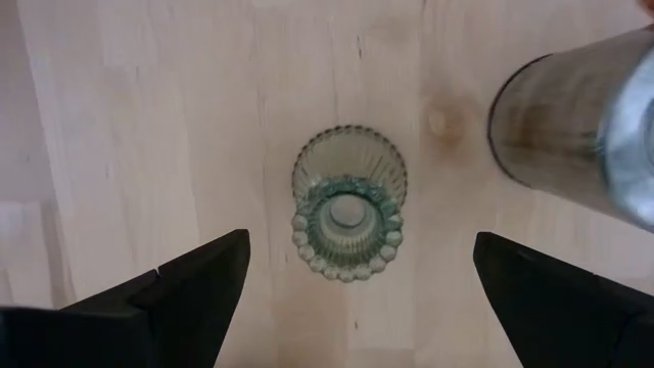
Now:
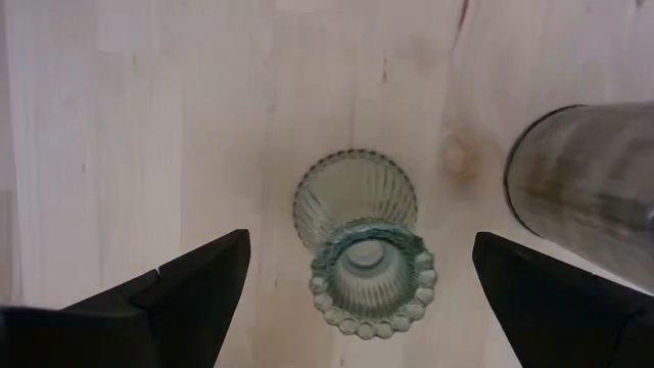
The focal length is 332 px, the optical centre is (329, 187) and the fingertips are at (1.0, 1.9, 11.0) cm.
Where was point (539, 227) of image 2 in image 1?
[528, 179]
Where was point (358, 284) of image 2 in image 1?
[342, 240]
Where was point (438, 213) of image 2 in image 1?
[428, 177]
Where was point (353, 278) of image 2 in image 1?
[337, 235]
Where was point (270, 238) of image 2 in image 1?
[274, 221]
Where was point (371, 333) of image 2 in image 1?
[351, 276]
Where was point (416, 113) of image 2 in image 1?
[394, 84]
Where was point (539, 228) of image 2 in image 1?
[528, 180]
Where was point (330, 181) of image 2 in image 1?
[320, 157]
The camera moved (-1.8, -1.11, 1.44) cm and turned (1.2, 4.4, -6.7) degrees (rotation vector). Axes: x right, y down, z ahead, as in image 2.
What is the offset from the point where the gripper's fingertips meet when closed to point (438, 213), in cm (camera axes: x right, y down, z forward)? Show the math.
Match in image 1: (428, 177)
Lens distortion: small
With the camera's turn undone = (428, 177) rotated by (-1.2, -4.4, 6.7) degrees = (401, 194)
Parallax in x = 401 - 438 = -37 px
Pixels from centre = 401 - 329 = 72 px
Depth = (focal length · move right - pixels from centre · move ahead) / parallax = (332 · (-1.8) - 72 · 1.44) / (-37) = (-597.6 - 103.68) / (-37) = -701.28 / (-37) = 19.0 cm
Right of the camera = (x - centre x) · depth / focal length = (438 - 329) · 19.0 / 332 = 6.2 cm
Down from the camera = (y - centre y) · depth / focal length = (213 - 187) · 19.0 / 332 = 1.5 cm
From the fingertips = (right, down, depth) - fingertips = (6.2, 1.5, 19.0) - (1.0, 1.9, 11.0) = (5.2, -0.4, 8.0) cm
Between the fingers? no
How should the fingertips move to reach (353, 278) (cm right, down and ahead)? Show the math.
Match in image 1: (337, 235)
Lens distortion: small
With the camera's turn undone = (337, 235) rotated by (-1.2, -4.4, 6.7) degrees = (305, 241)
Parallax in x = 305 - 353 = -48 px
Pixels from centre = 305 - 329 = -24 px
Depth = (focal length · move right - pixels from centre · move ahead) / parallax = (332 · (-1.8) - (-24) · 1.44) / (-48) = (-597.6 - (-34.56)) / (-48) = -563.04 / (-48) = 11.7 cm
Right of the camera = (x - centre x) · depth / focal length = (353 - 329) · 11.7 / 332 = 0.8 cm
Down from the camera = (y - centre y) · depth / focal length = (278 - 187) · 11.7 / 332 = 3.2 cm
From the fingertips = (right, down, depth) - fingertips = (0.8, 3.2, 11.7) - (1.0, 1.9, 11.0) = (-0.2, 1.3, 0.7) cm
Between the fingers? maybe
